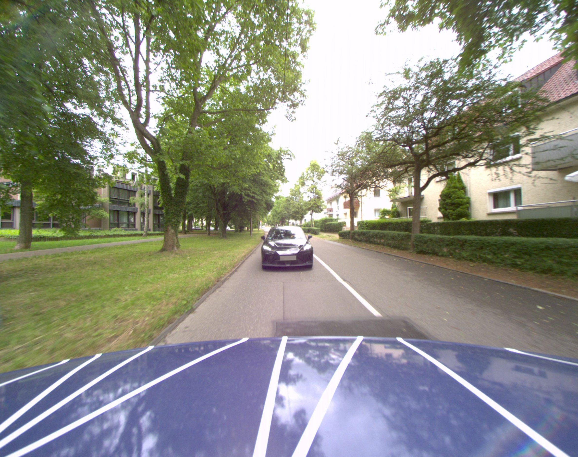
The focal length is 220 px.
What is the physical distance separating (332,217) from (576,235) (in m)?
37.8

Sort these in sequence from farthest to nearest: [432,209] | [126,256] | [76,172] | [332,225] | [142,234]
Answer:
[332,225] > [142,234] > [432,209] > [126,256] > [76,172]

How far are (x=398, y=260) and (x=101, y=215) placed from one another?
31.2 meters

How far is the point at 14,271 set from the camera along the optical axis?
8111mm

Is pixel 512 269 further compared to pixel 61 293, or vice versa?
pixel 512 269

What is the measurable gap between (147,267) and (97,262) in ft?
11.0

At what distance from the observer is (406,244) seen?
11.2m

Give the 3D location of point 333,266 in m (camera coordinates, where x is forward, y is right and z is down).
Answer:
(8.81, 1.75, 1.48)

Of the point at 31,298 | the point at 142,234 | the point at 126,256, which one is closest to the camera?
the point at 31,298

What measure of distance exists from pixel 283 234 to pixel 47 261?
11.0 meters

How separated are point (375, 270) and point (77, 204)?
38.0 ft

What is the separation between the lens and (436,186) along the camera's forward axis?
18.1 metres

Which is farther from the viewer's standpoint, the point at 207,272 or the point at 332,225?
the point at 332,225

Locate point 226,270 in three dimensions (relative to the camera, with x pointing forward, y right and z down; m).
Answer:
(8.13, -2.27, 1.53)

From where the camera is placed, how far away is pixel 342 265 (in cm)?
904

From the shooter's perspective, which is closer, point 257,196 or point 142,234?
point 257,196

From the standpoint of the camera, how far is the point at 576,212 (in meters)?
8.68

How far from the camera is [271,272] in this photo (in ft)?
25.9

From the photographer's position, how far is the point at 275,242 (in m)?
8.25

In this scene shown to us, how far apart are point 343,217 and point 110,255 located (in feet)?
111

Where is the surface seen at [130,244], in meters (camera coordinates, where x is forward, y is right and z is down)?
(17.24, -12.38, 1.26)

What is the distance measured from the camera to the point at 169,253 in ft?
37.5

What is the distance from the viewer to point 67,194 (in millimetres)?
7857
